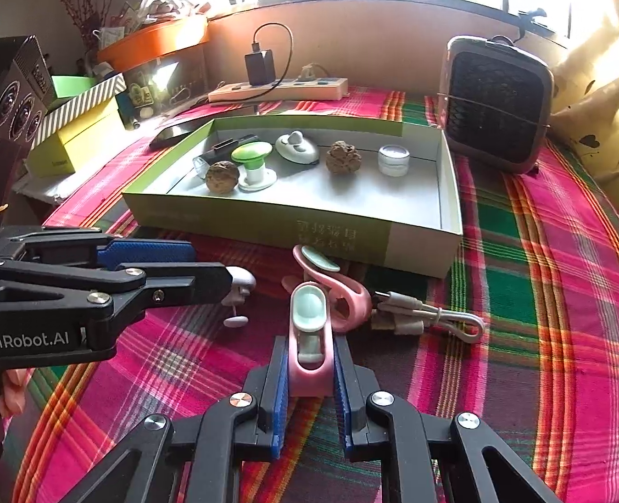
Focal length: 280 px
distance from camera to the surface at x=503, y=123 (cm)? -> About 20.2cm
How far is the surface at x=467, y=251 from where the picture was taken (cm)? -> About 16.5cm
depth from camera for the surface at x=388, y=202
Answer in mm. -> About 202mm
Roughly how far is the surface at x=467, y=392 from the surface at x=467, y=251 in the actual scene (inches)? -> About 3.7in
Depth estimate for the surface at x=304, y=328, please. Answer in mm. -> About 110mm
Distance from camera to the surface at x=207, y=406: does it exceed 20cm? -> No
